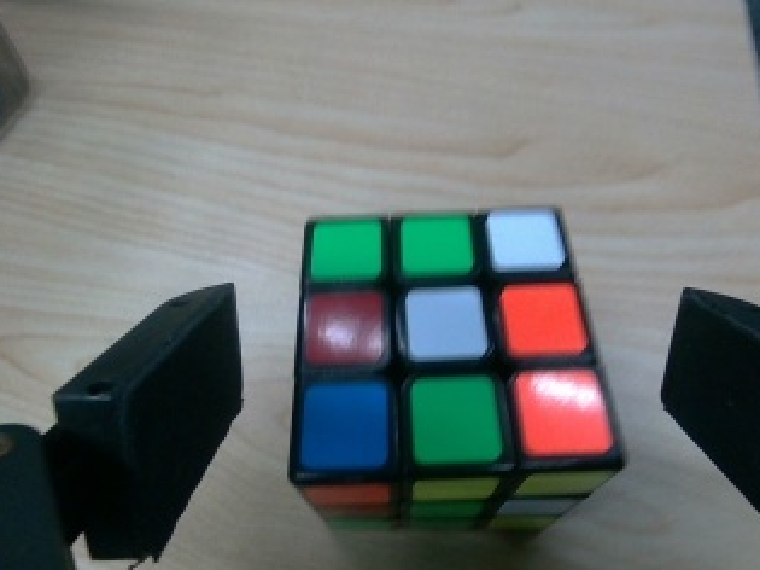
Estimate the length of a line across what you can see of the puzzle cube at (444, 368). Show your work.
True size ≈ 5.4 cm
Edge pixels: (297, 368), (599, 368)
Size in pixels = 599 − 297 = 302 px
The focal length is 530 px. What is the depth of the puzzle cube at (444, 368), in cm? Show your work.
Depth = focal length × true size ÷ size in pixels = 530 × 5.4 ÷ 302 = 9.5 cm
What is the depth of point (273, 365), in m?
0.16
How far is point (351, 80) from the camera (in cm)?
23.0
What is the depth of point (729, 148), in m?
0.20
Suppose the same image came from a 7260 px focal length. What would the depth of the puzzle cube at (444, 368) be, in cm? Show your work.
Depth = focal length × true size ÷ size in pixels = 7260 × 5.4 ÷ 302 = 129.8 cm
